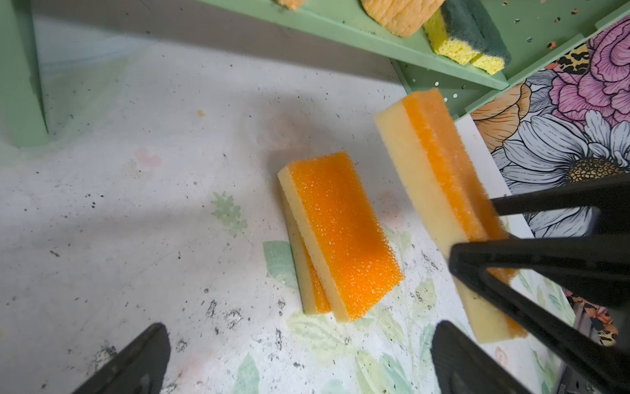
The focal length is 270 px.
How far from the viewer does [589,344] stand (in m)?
0.113

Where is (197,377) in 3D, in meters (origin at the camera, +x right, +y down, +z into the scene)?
(-0.069, 0.098, 0.159)

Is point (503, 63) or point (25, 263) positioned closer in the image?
point (25, 263)

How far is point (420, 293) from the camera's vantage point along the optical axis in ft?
1.008

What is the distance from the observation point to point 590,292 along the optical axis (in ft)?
0.512

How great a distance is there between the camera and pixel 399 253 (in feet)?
1.025

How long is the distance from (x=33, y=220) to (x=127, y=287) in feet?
0.188

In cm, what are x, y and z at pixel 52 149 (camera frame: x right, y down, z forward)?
(-15.6, -2.6, 15.2)

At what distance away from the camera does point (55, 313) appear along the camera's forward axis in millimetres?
132

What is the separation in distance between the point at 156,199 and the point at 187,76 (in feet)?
0.359

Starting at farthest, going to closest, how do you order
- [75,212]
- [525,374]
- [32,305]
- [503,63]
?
1. [525,374]
2. [503,63]
3. [75,212]
4. [32,305]

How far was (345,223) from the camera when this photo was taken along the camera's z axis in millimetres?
215

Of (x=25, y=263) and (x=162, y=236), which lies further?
(x=162, y=236)

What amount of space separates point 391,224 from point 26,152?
314mm

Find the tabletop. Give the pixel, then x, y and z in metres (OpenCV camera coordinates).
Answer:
(93, 224), at (-0.129, 0.015, 0.153)

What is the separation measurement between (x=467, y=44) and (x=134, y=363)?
0.294 meters

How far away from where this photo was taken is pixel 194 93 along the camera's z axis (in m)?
0.224

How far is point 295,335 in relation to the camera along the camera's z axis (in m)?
0.205
